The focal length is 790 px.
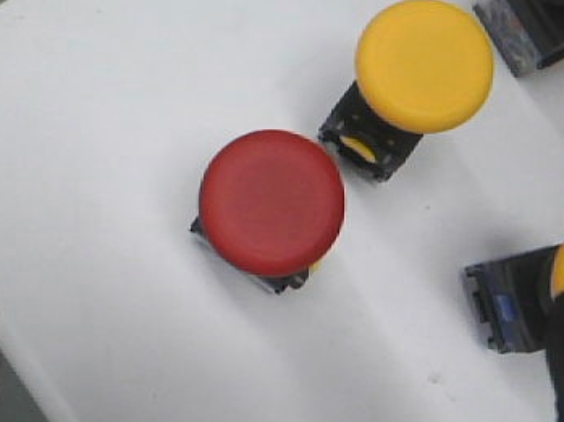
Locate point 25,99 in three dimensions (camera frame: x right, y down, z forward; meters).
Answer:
(-0.091, -0.039, 0.277)

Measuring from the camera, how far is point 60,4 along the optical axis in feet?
0.929

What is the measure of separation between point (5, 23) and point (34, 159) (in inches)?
2.03

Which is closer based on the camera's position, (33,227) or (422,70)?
(422,70)

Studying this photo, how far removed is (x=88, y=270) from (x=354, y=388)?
98 millimetres

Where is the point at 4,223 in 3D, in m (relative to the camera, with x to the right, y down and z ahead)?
(-0.094, 0.004, 0.270)

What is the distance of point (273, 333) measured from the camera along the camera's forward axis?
27.3 cm

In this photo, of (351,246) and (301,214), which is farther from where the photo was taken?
(351,246)

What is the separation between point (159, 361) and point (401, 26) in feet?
0.444

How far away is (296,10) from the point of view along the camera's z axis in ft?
0.954

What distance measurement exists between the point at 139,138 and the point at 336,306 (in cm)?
9.1

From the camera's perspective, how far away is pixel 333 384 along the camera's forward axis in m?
0.272

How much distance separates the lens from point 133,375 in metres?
0.266

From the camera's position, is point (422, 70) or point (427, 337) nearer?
point (422, 70)

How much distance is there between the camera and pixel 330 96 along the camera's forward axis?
0.942 ft

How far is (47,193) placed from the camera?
0.273 m

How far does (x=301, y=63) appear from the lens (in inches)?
11.34

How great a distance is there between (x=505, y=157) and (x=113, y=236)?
143mm

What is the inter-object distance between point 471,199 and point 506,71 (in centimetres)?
5.1

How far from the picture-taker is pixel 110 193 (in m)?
0.275

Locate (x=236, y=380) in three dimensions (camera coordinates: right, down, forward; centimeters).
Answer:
(-1.5, 5.6, 26.9)
